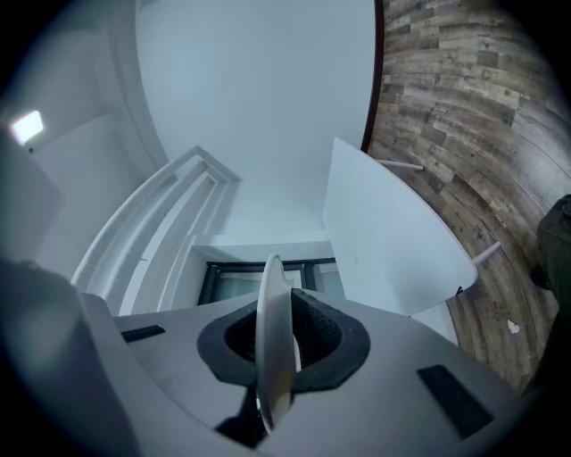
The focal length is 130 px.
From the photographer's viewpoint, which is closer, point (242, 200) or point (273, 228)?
point (273, 228)

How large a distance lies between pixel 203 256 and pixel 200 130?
1302 millimetres

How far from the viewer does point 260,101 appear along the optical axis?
0.963 m

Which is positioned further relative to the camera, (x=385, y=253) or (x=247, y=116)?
(x=247, y=116)

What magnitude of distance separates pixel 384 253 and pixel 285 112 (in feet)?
4.521

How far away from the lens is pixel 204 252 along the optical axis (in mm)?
1001

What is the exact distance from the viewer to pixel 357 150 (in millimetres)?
445

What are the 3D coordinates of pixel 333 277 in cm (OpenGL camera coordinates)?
(40.2, -44.1, -108.6)

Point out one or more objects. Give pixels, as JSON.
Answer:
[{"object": "plate", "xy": [270, 336]}]

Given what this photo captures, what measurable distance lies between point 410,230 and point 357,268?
32.6 centimetres

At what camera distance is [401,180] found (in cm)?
27.6

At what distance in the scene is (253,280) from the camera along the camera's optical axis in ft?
3.585

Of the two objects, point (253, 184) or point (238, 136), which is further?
point (253, 184)

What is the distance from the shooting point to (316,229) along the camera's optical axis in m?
1.021

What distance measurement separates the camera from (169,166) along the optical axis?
2.888 feet

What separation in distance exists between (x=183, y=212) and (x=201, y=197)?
0.353 meters

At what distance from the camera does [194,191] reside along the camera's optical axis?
1.279 m

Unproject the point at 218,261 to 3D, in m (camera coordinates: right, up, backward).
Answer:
(-0.615, -0.315, -1.116)
